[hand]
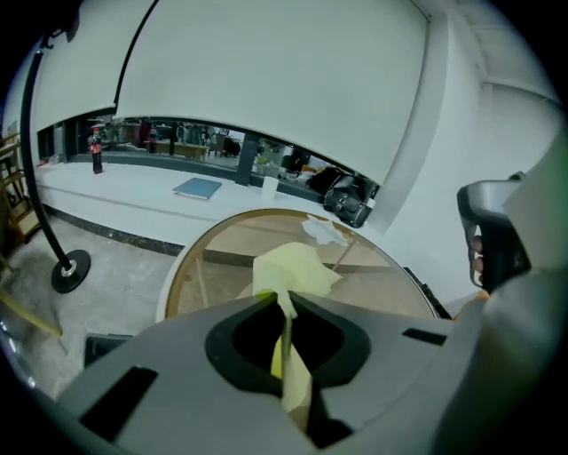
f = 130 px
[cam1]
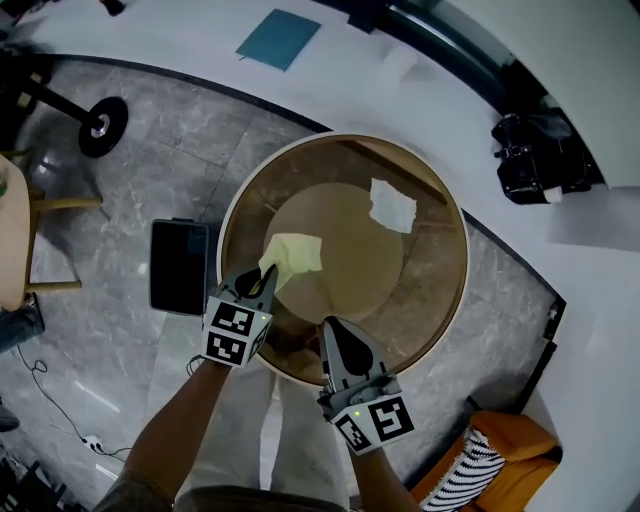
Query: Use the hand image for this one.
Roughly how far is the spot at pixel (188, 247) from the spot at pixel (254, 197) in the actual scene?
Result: 474 millimeters
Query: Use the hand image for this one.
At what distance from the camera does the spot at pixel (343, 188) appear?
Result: 754 millimeters
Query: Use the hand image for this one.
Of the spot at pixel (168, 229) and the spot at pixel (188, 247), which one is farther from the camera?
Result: the spot at pixel (168, 229)
